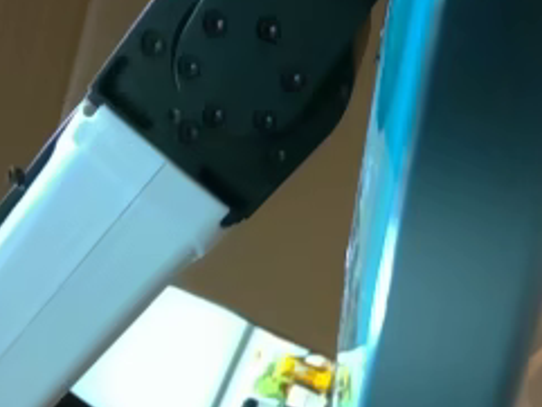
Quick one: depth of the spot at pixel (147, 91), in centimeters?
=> About 20.8 centimetres.
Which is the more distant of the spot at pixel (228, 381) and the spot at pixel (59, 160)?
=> The spot at pixel (228, 381).
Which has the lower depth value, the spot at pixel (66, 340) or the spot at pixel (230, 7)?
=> The spot at pixel (230, 7).
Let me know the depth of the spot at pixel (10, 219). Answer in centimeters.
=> About 25.2 centimetres.
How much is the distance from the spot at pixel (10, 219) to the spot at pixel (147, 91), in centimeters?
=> About 7.8 centimetres.
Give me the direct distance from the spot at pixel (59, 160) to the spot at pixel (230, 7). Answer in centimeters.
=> About 7.9 centimetres.
